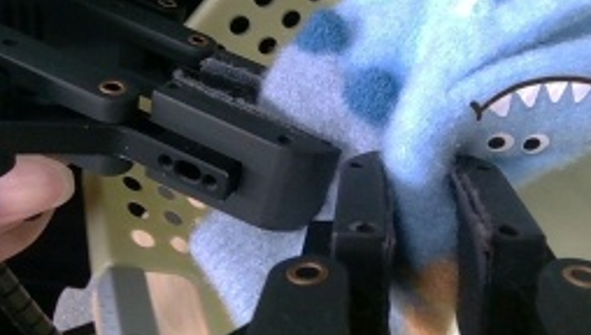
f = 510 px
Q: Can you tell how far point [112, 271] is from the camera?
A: 181 mm.
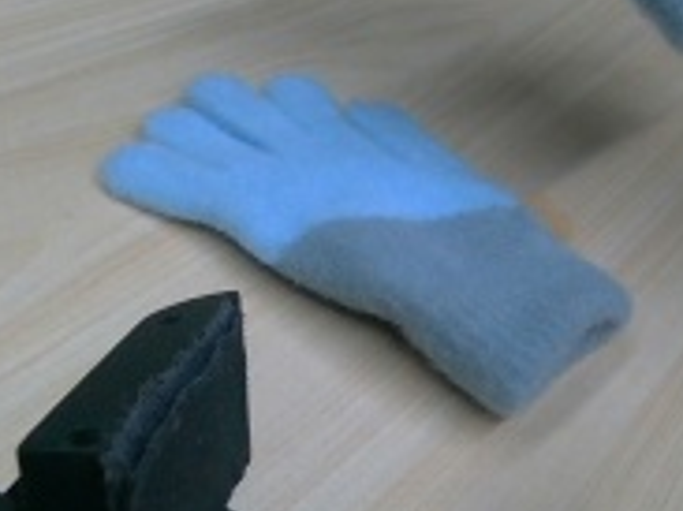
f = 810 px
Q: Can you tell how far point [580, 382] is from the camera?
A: 191 mm.
